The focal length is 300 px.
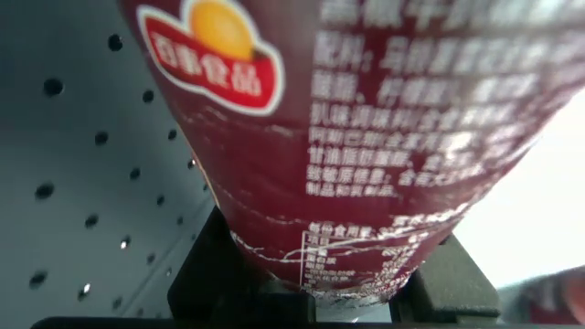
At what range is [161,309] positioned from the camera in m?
0.193

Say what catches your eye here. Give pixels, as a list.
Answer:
- can [366,137]

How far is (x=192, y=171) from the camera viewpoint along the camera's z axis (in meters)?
0.169
